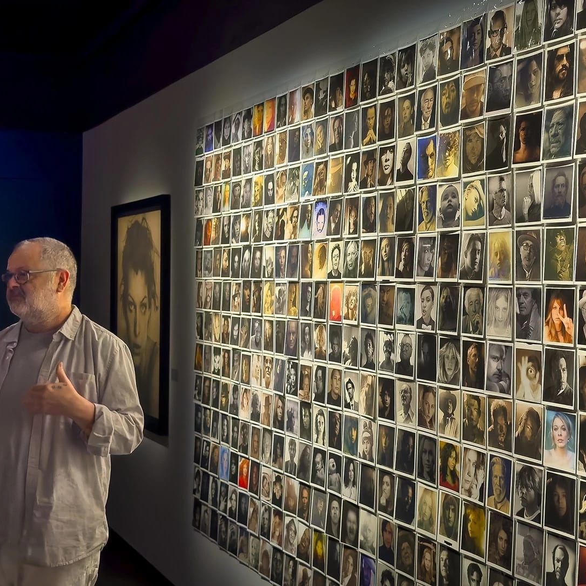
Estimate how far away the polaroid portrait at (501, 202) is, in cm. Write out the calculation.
Edge pixels: (499, 174), (500, 225)
Actual span ≈ 15.5 cm
Span in the image = √((500 − 499)² + (225 − 174)²) = 51 px
Focal length ≈ 840 px
Distance from the camera = focal length × actual span ÷ span in the image = 840 × 15.5 ÷ 51 = 255.3 cm
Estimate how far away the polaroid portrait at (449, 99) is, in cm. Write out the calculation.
Edge pixels: (449, 80), (448, 125)
Actual span ≈ 15.2 cm
Span in the image = √((449 − 448)² + (125 − 80)²) = 45 px
Distance from the camera = focal length × actual span ÷ span in the image = 840 × 15.2 ÷ 45 = 283.7 cm
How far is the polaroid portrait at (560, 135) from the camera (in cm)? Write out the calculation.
Edge pixels: (559, 106), (556, 158)
Actual span ≈ 14.5 cm
Span in the image = √((559 − 556)² + (158 − 106)²) = 52 px
Distance from the camera = focal length × actual span ÷ span in the image = 840 × 14.5 ÷ 52 = 234.2 cm
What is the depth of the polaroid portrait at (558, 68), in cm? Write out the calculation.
Edge pixels: (560, 46), (559, 98)
Actual span ≈ 14.6 cm
Span in the image = √((560 − 559)² + (98 − 46)²) = 52 px
Distance from the camera = focal length × actual span ÷ span in the image = 840 × 14.6 ÷ 52 = 235.8 cm
